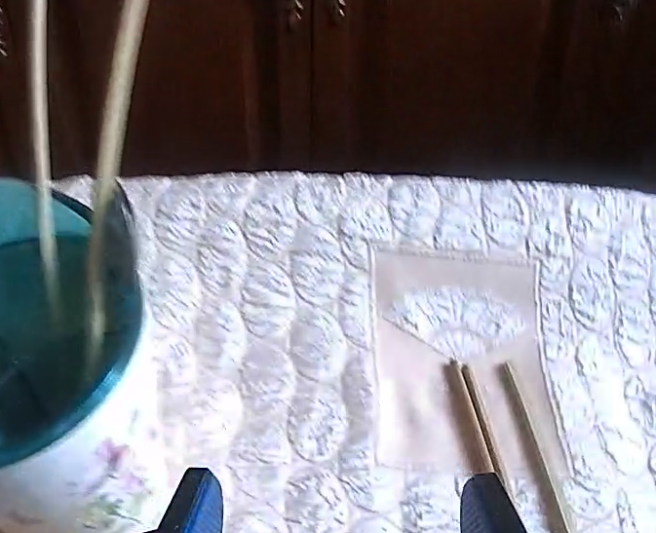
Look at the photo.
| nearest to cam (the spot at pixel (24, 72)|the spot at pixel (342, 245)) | The spot at pixel (342, 245) |
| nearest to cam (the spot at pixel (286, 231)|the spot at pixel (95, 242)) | The spot at pixel (95, 242) |
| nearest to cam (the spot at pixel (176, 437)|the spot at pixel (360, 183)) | The spot at pixel (176, 437) |
